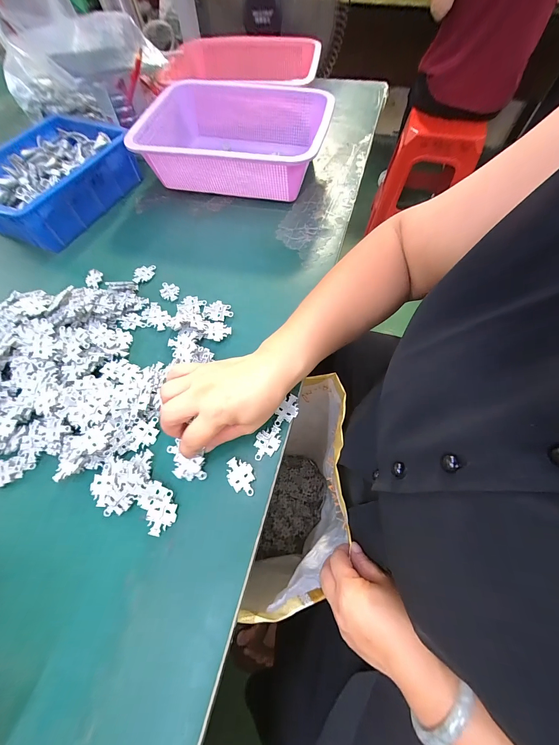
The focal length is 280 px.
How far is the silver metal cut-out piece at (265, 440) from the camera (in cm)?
28.3
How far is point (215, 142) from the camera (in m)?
0.43
